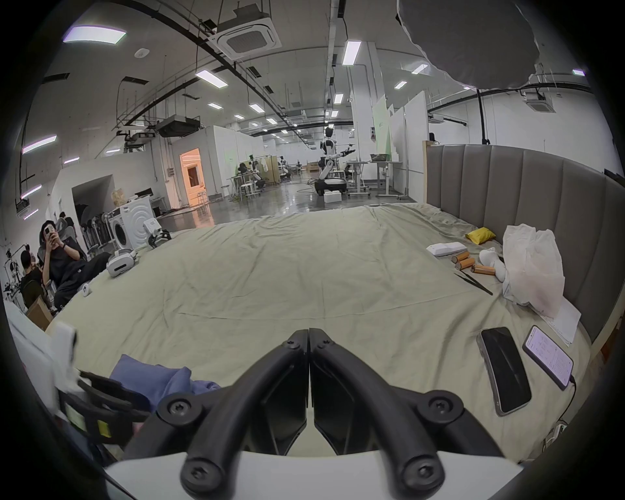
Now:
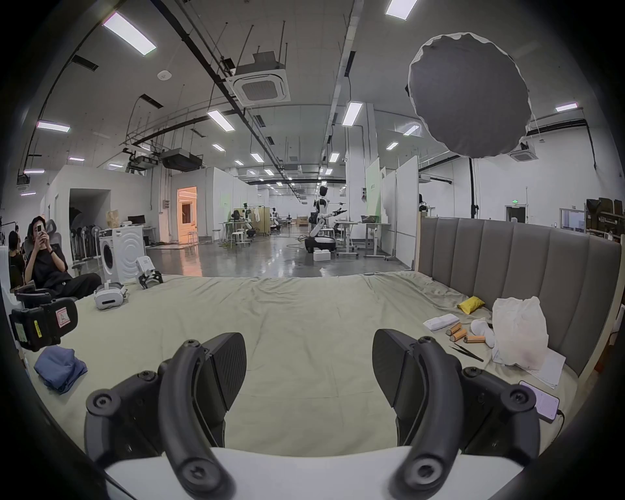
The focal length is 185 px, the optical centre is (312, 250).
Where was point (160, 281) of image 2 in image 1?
[168, 238]
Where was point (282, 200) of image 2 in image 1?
[290, 148]
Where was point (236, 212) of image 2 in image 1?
[243, 165]
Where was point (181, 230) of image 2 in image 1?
[190, 194]
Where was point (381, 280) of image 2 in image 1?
[386, 210]
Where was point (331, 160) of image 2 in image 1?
[336, 102]
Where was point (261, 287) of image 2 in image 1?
[263, 224]
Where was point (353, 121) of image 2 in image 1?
[354, 60]
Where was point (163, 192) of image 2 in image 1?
[166, 161]
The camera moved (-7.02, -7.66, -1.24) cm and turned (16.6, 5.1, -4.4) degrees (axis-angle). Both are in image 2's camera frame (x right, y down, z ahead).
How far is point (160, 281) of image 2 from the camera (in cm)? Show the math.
Match in image 1: (168, 238)
Lens distortion: too large to triangulate
Estimated depth ≈ 88.1 cm
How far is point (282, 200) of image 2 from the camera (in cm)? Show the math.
Match in image 1: (290, 148)
Lens distortion: too large to triangulate
Estimated depth ≈ 709.0 cm
